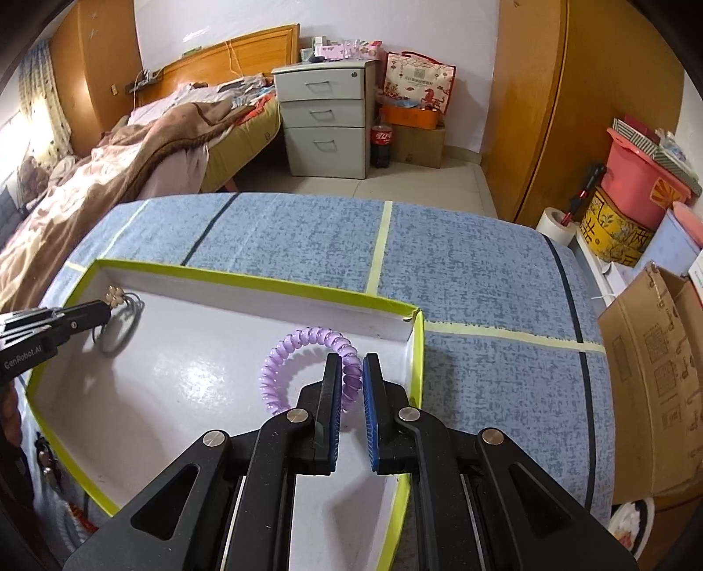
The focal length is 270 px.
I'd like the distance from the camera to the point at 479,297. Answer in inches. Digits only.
6.5
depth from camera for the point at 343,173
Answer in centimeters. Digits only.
121.2
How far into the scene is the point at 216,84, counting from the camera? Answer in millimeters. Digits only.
1139
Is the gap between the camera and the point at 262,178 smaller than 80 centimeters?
No.
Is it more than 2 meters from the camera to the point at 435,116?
No.
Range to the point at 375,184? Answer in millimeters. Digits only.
1198
